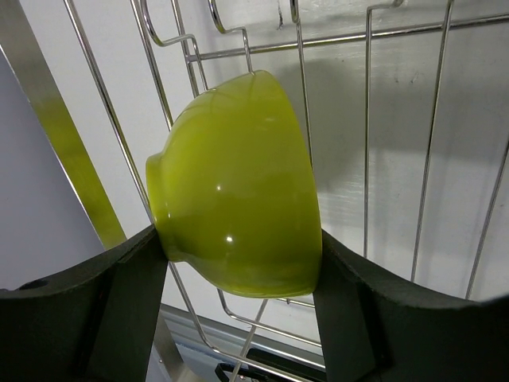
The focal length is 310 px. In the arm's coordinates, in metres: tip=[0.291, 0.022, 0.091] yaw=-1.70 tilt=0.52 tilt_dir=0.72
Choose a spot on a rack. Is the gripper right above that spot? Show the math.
Rack: pixel (248, 51)
Where the gripper would land: (241, 230)
Gap right in the image ≈ -0.023 m (as if seen from straight overhead; perspective puts the point's pixel right of the landing spot)
Gap up in the image ≈ 0.071 m
Image right, in the arm's axes = (cos(yaw), sin(yaw)) = (cos(-1.70), sin(-1.70)) = (-0.129, -0.992)
Image up, in the arm's axes = (-sin(yaw), cos(yaw)) = (0.992, -0.129)
Move = gap right * image right + gap up * image up = -0.023 * (-0.129, -0.992) + 0.071 * (0.992, -0.129) = (0.073, 0.014) m
New position = tip + move = (0.291, 0.022) + (0.073, 0.014) = (0.364, 0.036) m
Distance to move = sqrt(0.073^2 + 0.014^2) = 0.074 m
Lined up (within 0.02 m)? 0.074 >= 0.02, so no
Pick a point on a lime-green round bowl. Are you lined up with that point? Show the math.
Lime-green round bowl: pixel (232, 189)
Where the gripper would land: (241, 230)
Gap right in the image ≈ 0.008 m (as if seen from straight overhead; perspective puts the point's pixel left of the landing spot)
Gap up in the image ≈ 0.037 m
Image right, in the arm's axes = (cos(yaw), sin(yaw)) = (cos(-1.70), sin(-1.70)) = (-0.129, -0.992)
Image up, in the arm's axes = (-sin(yaw), cos(yaw)) = (0.992, -0.129)
Move = gap right * image right + gap up * image up = 0.008 * (-0.129, -0.992) + 0.037 * (0.992, -0.129) = (0.036, -0.013) m
New position = tip + move = (0.291, 0.022) + (0.036, -0.013) = (0.327, 0.009) m
Distance to move = sqrt(0.036^2 + (-0.013)^2) = 0.038 m
Lined up (within 0.02 m)? 0.038 >= 0.02, so no
